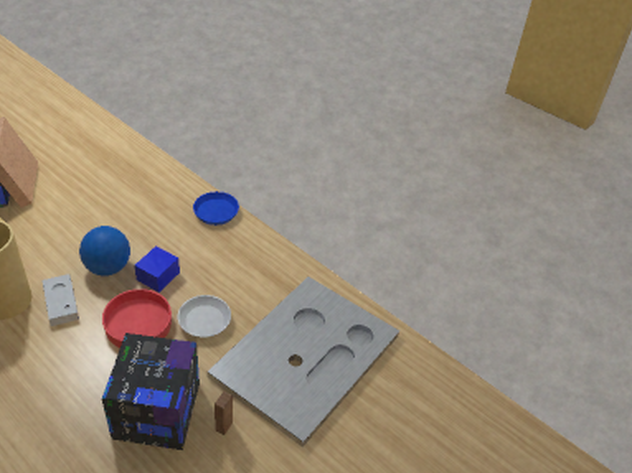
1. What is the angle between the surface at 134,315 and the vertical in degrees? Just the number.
90
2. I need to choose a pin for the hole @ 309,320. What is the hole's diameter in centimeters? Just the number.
4
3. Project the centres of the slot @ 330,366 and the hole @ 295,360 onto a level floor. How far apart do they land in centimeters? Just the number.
4
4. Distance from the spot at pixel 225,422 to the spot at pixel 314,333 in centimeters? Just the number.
17
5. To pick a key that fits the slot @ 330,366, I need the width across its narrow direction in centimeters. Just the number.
3
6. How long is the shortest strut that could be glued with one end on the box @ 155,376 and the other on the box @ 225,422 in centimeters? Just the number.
3
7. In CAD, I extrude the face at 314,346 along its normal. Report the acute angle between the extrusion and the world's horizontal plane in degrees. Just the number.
90
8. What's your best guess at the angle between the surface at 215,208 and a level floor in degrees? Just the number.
1
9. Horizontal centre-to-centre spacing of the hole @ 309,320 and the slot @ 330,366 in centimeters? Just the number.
7
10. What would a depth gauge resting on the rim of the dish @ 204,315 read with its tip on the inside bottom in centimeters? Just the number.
1
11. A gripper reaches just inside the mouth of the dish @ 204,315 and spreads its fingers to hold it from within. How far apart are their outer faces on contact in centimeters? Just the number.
6
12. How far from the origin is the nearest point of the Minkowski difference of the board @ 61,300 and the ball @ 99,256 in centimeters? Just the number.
2
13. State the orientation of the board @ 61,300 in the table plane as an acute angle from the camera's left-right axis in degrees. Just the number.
68
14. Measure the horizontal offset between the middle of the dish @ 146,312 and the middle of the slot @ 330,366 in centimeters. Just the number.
25
